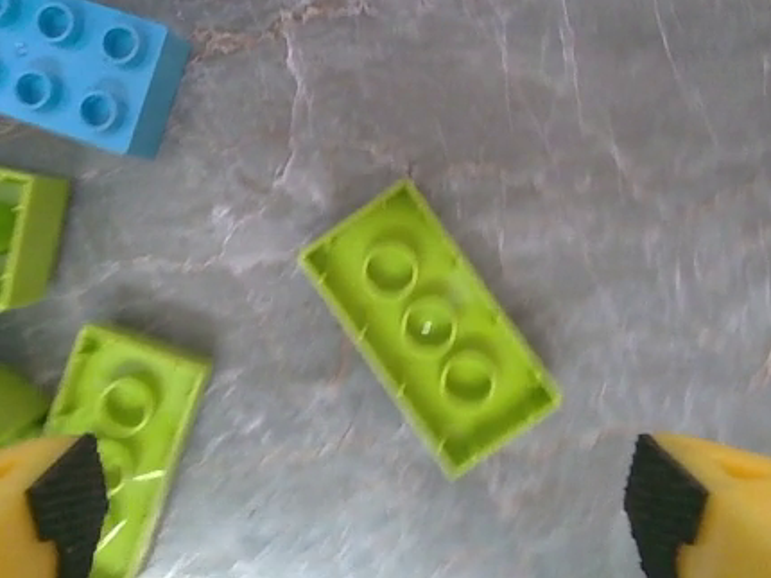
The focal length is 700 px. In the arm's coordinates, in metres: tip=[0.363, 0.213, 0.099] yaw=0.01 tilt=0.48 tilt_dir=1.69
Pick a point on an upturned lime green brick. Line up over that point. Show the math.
Upturned lime green brick: pixel (431, 325)
Spot straight below the gripper: (382, 356)
Gap right in the image ≈ 0.012 m
Gap up in the image ≈ 0.007 m
Image right, in the arm's axes = (cos(yaw), sin(yaw)) = (cos(0.01), sin(0.01)) = (1.000, 0.010)
Image up, in the arm's axes = (-sin(yaw), cos(yaw)) = (-0.010, 1.000)
Move = gap right × image right + gap up × image up = 0.012 × (1.000, 0.010) + 0.007 × (-0.010, 1.000) = (0.012, 0.007) m
Target = tip + move = (0.363, 0.213) + (0.012, 0.007) = (0.375, 0.220) m
Distance to move = √(0.012² + 0.007²) = 0.014 m
Already lined up (within 0.02 m)? 0.014 < 0.02, so yes
